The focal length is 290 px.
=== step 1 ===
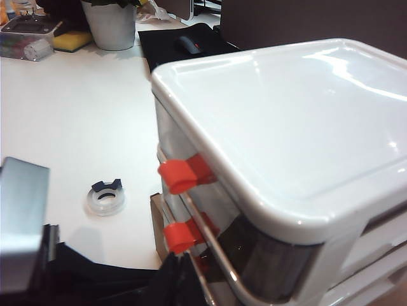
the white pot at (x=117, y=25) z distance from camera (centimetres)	80.9
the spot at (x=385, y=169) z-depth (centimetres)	10.6
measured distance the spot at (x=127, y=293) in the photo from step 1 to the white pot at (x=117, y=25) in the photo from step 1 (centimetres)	79.4
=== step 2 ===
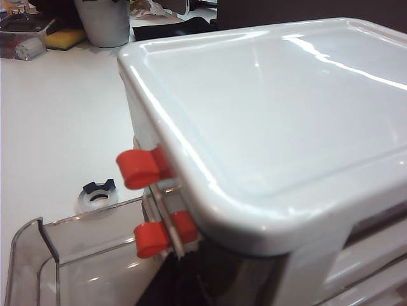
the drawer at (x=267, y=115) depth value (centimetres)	10.2
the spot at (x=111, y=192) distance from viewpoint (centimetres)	39.5
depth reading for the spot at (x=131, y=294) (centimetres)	28.8
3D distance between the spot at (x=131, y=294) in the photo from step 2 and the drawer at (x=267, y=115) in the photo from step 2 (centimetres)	26.0
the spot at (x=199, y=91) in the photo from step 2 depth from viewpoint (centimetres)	11.4
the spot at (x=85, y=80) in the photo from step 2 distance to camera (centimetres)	67.5
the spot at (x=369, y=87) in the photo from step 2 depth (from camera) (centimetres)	12.0
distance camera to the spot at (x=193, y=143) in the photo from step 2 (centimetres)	8.7
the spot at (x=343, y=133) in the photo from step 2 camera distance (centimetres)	9.4
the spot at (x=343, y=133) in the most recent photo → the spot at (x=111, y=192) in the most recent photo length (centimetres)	35.4
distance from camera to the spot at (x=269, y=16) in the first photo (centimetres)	71.9
